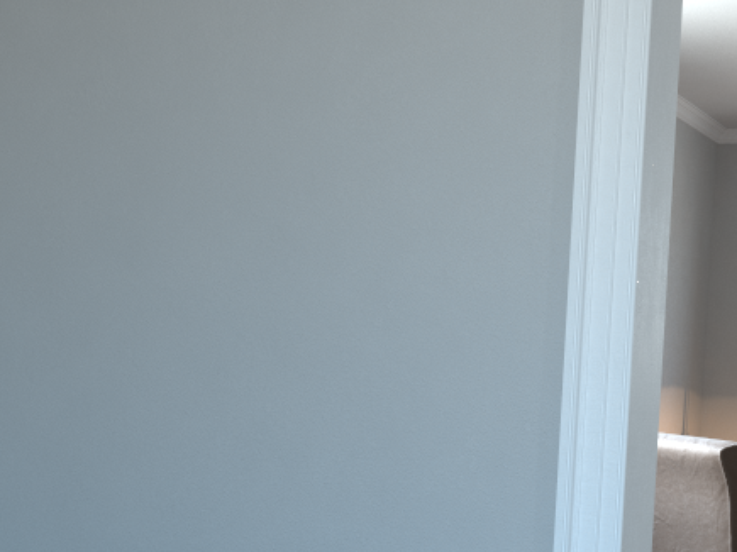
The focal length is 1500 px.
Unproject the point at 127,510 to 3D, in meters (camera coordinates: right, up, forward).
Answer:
(-0.56, -0.55, 3.51)

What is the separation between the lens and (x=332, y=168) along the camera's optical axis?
3327 mm

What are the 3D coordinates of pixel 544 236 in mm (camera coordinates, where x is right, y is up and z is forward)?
(363, 81, 3093)

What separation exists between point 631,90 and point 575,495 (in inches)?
32.2

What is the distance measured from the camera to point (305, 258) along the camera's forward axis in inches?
132

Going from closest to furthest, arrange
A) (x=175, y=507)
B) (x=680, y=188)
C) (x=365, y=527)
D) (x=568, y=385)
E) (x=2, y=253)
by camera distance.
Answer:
1. (x=568, y=385)
2. (x=365, y=527)
3. (x=175, y=507)
4. (x=2, y=253)
5. (x=680, y=188)

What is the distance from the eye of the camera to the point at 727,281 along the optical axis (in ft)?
33.3

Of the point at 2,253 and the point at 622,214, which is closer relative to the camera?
the point at 622,214

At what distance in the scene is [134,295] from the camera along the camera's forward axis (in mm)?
3540

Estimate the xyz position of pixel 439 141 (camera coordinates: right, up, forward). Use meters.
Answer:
(0.15, 0.28, 3.22)

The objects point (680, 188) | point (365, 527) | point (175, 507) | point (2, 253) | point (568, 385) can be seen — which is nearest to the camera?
point (568, 385)

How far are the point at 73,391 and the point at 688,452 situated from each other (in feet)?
11.0

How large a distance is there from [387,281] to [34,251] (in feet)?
3.13

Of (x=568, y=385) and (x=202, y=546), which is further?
(x=202, y=546)

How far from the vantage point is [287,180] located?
338cm

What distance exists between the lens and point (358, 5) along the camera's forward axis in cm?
333

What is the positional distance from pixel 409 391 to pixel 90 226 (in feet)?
3.04

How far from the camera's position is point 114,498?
3.53 meters

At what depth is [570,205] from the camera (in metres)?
3.07

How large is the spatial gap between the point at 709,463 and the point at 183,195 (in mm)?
3306

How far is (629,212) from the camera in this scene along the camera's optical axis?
9.84ft

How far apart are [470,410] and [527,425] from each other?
13cm
